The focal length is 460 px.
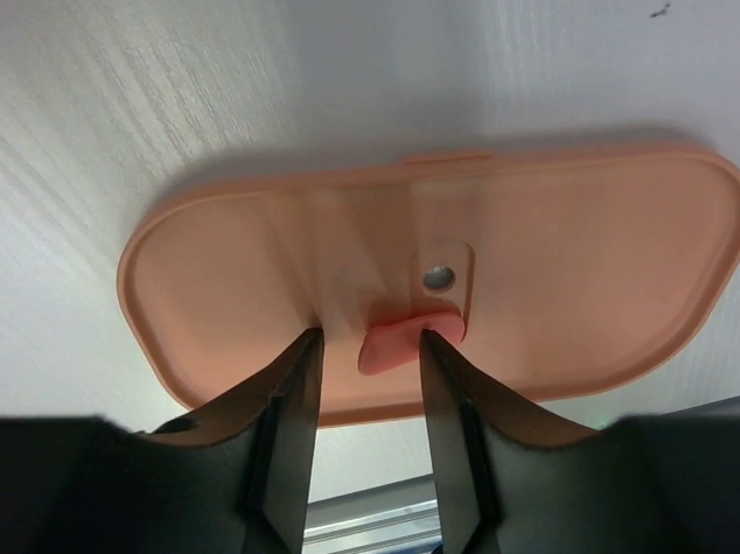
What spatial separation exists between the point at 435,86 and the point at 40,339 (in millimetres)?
145

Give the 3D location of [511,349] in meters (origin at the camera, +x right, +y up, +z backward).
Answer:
(0.052, -0.027, -0.168)

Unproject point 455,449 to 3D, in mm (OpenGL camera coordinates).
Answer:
(16, -33, -87)

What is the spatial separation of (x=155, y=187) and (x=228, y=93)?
0.032 m

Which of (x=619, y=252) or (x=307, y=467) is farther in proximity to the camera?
(x=619, y=252)

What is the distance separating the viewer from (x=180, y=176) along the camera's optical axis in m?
0.118

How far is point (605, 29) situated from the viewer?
0.104m

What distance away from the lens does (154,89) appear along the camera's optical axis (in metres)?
0.104

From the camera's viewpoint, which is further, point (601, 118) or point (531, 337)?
point (531, 337)

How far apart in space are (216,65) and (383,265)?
0.068 meters

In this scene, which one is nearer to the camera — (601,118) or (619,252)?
(601,118)

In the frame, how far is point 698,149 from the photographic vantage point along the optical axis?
12.2cm

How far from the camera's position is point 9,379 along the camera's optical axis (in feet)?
0.519

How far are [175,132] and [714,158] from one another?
14.1cm

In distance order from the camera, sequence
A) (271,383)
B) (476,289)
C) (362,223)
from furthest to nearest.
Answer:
(476,289) → (362,223) → (271,383)

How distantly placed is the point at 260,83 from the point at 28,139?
0.057m

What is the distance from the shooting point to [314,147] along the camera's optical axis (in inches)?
4.56

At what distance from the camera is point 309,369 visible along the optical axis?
4.68 inches

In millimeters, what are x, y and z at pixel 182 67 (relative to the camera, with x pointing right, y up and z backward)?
(-42, 47, -102)

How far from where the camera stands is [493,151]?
121 millimetres

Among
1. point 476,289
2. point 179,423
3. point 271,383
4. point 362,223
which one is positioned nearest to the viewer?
point 179,423

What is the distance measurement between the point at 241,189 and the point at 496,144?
0.067m

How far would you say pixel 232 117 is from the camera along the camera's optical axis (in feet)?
0.359
